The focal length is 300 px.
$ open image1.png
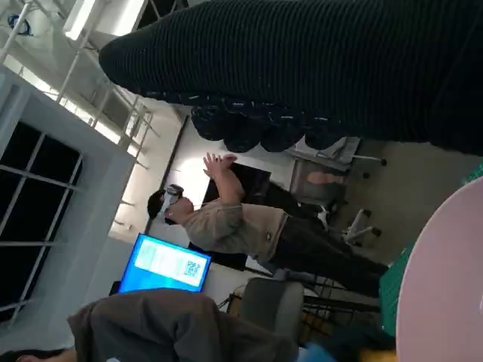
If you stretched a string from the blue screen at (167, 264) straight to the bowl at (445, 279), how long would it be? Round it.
around 2.9 meters
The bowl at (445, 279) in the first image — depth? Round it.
around 0.3 meters
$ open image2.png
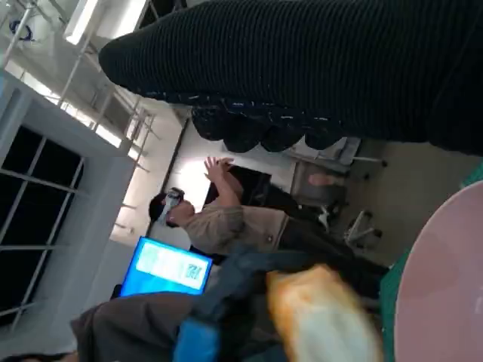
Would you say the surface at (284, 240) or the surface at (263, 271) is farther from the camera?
the surface at (284, 240)
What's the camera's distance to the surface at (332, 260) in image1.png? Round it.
around 1.7 meters
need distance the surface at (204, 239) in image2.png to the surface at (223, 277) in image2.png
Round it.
around 1.2 meters
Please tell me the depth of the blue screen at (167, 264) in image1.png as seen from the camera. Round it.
around 3.0 meters
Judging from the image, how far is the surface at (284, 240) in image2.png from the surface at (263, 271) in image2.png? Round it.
around 1.2 meters
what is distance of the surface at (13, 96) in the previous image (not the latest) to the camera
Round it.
around 1.9 meters
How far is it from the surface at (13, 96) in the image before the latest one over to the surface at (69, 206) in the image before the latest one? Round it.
around 1.7 meters
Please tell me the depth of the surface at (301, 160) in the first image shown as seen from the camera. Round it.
around 4.3 meters
